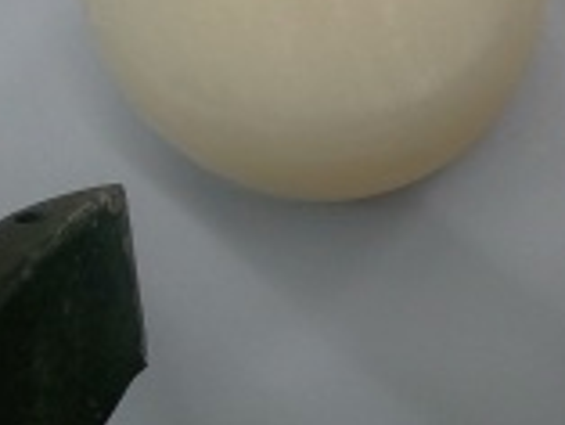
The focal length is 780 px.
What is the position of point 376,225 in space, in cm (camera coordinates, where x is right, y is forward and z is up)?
(1.6, 12.9, -0.2)

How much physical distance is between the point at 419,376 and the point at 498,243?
0.082ft

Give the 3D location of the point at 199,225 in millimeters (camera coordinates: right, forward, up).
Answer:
(-13, 135, -2)

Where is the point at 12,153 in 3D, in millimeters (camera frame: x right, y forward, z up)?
(-44, 143, 10)

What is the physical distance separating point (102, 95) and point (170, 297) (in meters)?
0.037

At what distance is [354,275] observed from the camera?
129 millimetres

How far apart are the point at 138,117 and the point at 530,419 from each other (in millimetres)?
82

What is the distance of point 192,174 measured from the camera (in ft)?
0.448

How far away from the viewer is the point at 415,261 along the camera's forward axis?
12.7cm

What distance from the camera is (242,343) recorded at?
13.0cm

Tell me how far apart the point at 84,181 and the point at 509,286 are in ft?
0.238

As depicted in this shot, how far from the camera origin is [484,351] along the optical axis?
12.2cm

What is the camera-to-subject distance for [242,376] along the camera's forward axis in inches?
5.09

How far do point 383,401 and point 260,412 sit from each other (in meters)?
0.019

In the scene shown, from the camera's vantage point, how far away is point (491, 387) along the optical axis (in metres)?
0.121

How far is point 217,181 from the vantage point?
0.136m

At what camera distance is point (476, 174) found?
0.127 metres
